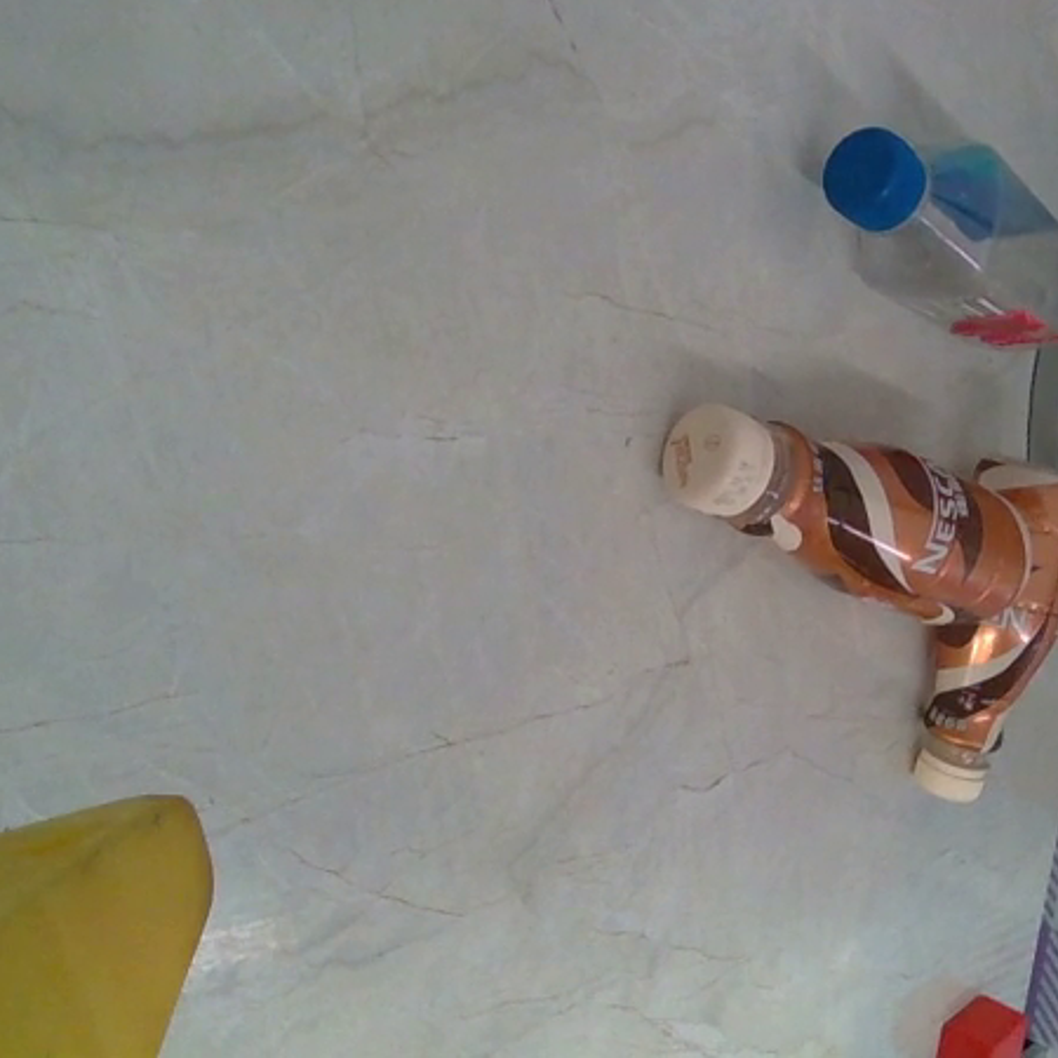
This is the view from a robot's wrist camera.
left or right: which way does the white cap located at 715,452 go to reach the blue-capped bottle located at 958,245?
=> right
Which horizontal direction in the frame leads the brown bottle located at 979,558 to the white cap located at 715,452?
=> left
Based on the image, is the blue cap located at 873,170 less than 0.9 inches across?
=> no
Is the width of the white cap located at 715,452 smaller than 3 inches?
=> yes
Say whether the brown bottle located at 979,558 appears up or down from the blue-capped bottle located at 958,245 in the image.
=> down
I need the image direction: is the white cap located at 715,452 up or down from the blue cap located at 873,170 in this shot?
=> down
